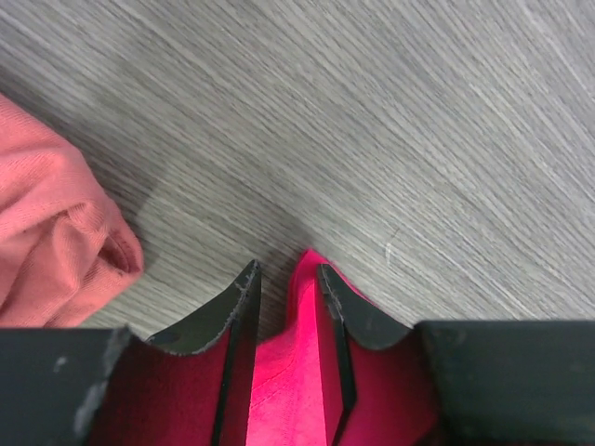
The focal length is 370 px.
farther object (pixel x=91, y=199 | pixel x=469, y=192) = pixel x=469, y=192
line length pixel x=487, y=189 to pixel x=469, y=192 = 1.0 cm
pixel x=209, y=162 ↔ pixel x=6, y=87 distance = 6.6 cm
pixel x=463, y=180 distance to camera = 16.6 cm
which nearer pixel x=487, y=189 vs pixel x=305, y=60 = pixel x=305, y=60
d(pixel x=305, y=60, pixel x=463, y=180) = 8.9 cm
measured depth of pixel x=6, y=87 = 11.5 cm
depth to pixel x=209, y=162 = 13.7 cm
